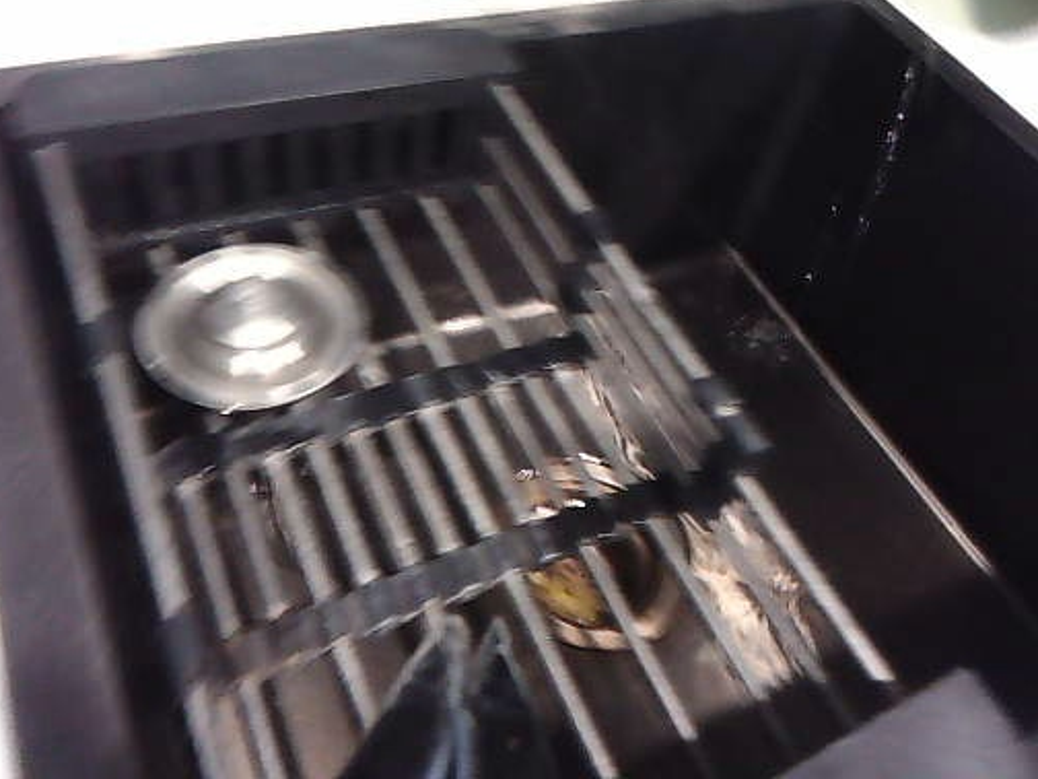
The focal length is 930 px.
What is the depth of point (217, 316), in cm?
37.7
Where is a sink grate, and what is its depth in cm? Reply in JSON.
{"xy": [324, 526], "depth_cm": 35.3}
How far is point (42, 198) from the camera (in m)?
0.35
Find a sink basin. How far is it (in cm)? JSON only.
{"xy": [882, 279], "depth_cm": 57.8}
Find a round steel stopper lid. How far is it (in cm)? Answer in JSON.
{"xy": [250, 326], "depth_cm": 37.7}
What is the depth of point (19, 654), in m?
0.23
